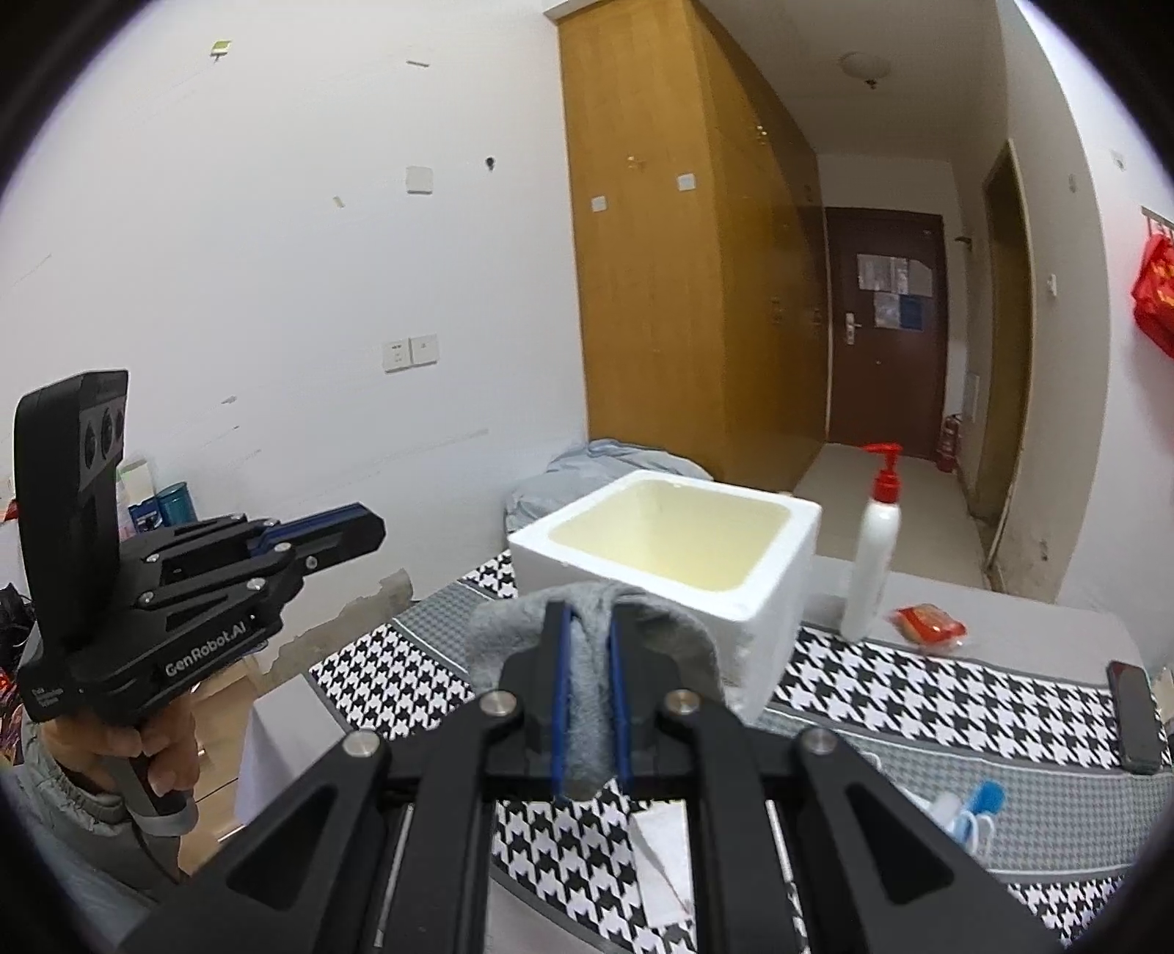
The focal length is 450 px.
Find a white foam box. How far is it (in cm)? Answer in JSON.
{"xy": [723, 551], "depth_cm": 38.2}
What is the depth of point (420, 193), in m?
1.011
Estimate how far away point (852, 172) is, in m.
2.445
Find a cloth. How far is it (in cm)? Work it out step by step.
Location: (593, 465)
Edges: (508, 498), (672, 454)
Size in pixels = sqrt((672 - 508)**2 + (498 - 454)**2) = 170 px
Real size ~ 60.3 cm
Distance from the camera = focal length * real size / size in pixels = 450 * 60.3 / 170 = 159.6 cm
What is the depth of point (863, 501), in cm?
238.2
